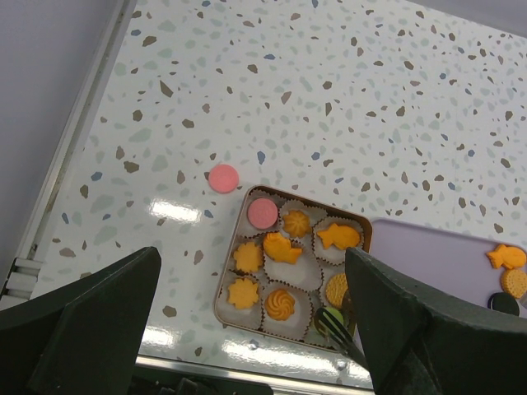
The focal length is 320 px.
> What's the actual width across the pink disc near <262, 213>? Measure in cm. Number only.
4.2
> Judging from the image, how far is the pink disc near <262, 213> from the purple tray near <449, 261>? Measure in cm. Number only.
31.3
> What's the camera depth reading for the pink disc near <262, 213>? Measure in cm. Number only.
45.7
